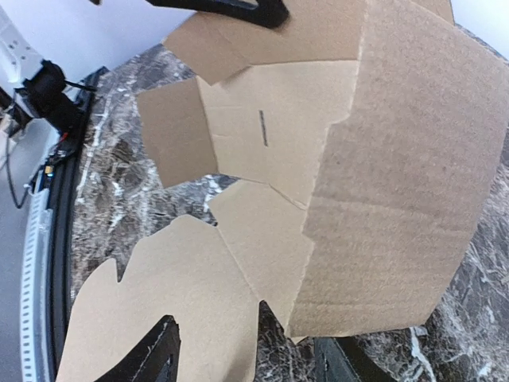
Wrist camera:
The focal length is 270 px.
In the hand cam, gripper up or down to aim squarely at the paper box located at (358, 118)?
up

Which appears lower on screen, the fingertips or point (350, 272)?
the fingertips

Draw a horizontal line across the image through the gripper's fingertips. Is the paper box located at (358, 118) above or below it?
above

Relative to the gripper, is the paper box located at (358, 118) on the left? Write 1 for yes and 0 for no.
0

